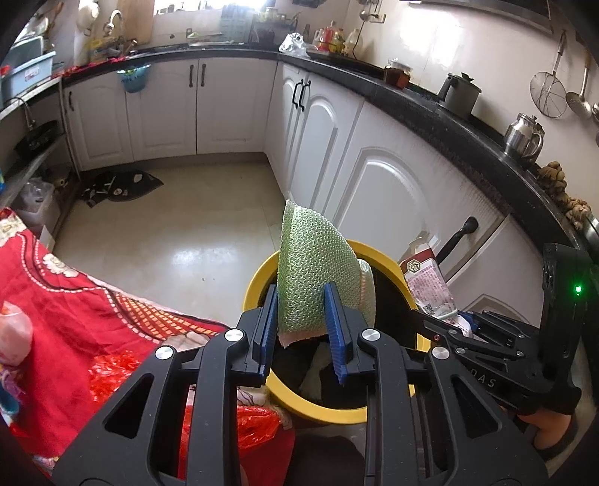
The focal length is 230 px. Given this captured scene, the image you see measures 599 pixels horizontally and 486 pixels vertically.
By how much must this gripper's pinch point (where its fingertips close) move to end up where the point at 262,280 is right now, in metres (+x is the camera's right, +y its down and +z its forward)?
(-0.048, 0.021, 0.163)

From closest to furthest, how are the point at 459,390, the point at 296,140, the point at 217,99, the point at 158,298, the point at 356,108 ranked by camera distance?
the point at 459,390
the point at 356,108
the point at 158,298
the point at 296,140
the point at 217,99

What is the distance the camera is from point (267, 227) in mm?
1091

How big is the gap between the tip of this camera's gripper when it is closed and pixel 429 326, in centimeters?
11.4

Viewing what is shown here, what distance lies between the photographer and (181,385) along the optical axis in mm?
59

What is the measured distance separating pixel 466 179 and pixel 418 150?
0.109 m

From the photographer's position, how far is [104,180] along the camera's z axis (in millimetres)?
1013

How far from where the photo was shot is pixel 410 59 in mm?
815

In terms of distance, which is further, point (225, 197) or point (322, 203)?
point (225, 197)

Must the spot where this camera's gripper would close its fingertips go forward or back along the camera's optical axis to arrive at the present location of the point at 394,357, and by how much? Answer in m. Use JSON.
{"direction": "back", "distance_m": 0.066}

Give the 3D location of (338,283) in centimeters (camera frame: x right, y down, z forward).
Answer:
(2.3, 2.7, 13.2)

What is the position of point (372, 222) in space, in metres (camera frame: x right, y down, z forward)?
(0.162, -0.034, 0.494)

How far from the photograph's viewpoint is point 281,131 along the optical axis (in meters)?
1.041

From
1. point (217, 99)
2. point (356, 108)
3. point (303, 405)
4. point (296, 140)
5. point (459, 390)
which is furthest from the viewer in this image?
point (217, 99)

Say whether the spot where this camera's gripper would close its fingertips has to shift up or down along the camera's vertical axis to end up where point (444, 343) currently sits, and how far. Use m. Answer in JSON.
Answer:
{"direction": "down", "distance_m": 0.044}

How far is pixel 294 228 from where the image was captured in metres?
0.129

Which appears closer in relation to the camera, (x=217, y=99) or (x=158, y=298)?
(x=158, y=298)

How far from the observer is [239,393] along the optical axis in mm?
159

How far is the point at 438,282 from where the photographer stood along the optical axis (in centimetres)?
17.9

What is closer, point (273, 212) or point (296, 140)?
point (296, 140)

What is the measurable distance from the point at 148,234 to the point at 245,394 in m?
1.002

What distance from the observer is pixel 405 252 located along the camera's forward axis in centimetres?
40.5

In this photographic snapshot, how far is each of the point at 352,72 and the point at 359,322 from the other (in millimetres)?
633

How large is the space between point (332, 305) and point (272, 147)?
4.060 ft

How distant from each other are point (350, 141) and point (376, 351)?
0.553 metres

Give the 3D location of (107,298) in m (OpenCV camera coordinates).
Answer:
(-0.201, 0.063, 0.174)

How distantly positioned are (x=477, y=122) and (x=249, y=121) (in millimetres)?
1165
